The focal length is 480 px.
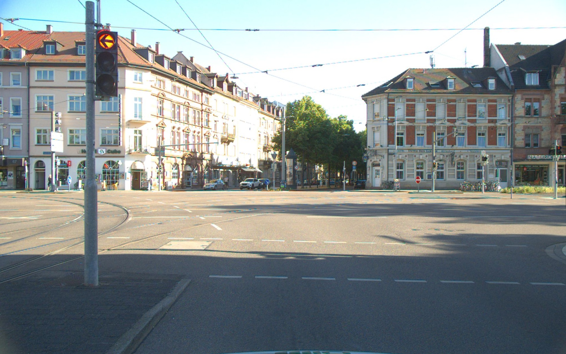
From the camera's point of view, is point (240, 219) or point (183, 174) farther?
point (183, 174)

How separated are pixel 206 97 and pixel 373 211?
59306 millimetres

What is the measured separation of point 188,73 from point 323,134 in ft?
73.2

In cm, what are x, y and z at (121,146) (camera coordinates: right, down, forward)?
(-1994, -318, 5715)

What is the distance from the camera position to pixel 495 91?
190ft

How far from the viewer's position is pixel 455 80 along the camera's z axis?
58.3 m

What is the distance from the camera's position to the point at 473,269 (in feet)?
25.7

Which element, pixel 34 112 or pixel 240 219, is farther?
pixel 34 112

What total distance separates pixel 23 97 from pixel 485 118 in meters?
55.7

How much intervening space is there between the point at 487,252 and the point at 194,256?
19.3 ft

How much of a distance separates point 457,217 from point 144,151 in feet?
155

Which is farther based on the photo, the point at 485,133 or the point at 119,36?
the point at 485,133

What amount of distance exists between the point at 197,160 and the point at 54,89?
71.9 ft

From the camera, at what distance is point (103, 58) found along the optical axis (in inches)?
239

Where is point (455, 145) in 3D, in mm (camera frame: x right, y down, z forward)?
(20410, -3272, 58078)

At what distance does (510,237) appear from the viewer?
12.1m

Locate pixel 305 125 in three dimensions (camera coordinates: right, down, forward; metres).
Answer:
(2.56, -6.64, 68.14)

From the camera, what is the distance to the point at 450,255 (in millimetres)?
9293

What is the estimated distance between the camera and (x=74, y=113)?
57.0 meters

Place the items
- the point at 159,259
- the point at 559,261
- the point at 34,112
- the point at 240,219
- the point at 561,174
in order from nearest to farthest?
1. the point at 159,259
2. the point at 559,261
3. the point at 240,219
4. the point at 34,112
5. the point at 561,174

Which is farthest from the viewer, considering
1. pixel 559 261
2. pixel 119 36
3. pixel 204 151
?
pixel 204 151

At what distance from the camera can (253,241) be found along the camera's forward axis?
34.2ft

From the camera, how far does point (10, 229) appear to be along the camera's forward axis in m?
12.3
